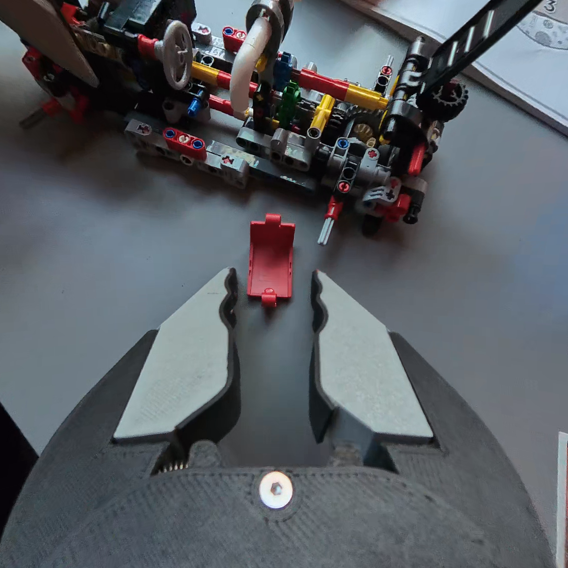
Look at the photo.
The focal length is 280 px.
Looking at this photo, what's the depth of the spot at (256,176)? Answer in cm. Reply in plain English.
The z-distance from the camera to the spot at (256,176) is 16.6 cm.
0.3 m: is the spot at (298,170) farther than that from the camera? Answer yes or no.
no
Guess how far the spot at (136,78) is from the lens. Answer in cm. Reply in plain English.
The spot at (136,78) is at a depth of 14.6 cm.
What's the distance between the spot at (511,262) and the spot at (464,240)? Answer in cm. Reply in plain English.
The Euclidean distance from the spot at (511,262) to the spot at (464,240) measures 3.0 cm.
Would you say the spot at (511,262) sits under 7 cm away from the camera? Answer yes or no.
no
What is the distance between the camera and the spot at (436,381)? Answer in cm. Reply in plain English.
The camera sees the spot at (436,381) at a depth of 7.6 cm.
